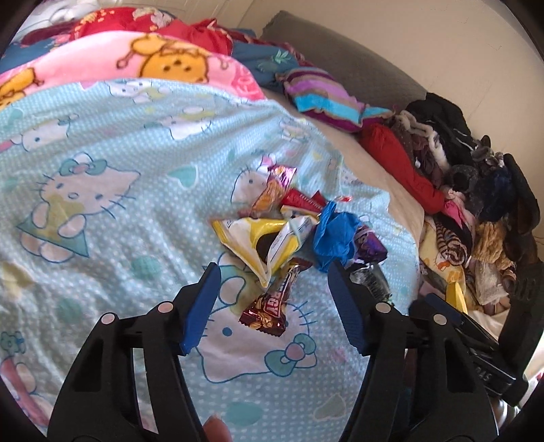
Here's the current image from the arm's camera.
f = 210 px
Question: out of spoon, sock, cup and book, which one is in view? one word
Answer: Sock

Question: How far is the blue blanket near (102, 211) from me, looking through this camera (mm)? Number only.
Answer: 129

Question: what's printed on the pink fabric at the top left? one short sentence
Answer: It has cartoon bears on it.

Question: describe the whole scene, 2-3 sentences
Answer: Several small rumpled fabric items, some of which look like socks, are piled on a light blue printed bedsheet. Black gripper fingers reach in from the bottom and right edges. More bedding is bunched up at the top, and a heap of clothes sits off to the right.

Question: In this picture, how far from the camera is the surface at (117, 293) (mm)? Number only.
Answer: 106

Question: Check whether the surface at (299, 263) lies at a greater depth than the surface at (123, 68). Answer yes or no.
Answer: no

